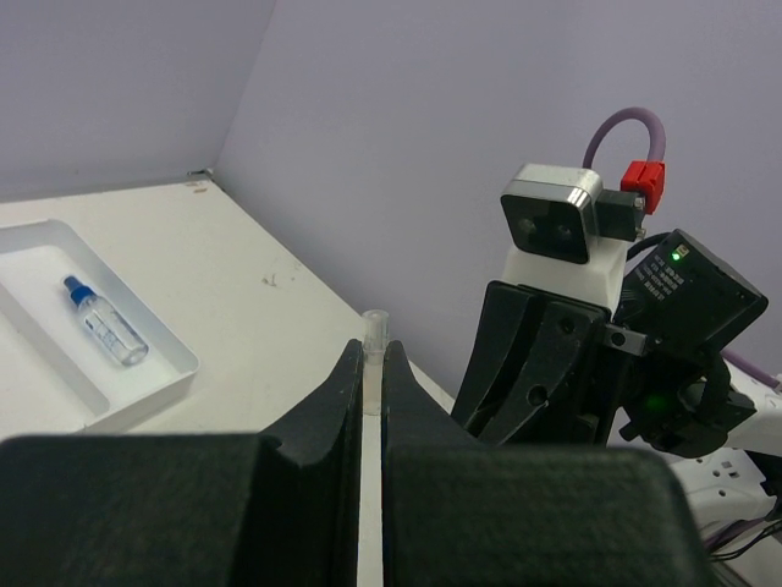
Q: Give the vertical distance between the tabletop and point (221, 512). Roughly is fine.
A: 433 mm.
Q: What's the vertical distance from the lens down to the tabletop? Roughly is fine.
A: 466 mm.
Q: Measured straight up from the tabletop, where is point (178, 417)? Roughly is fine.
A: 0 mm.
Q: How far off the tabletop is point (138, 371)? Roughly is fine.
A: 0 mm.
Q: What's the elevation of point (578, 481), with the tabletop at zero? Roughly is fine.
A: 446 mm.
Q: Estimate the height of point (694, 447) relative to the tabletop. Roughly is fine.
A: 338 mm.
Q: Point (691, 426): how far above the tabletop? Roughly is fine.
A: 351 mm.
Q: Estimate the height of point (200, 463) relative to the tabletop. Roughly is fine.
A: 433 mm.
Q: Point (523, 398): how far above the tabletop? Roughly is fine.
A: 360 mm.
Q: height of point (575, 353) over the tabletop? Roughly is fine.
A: 385 mm.
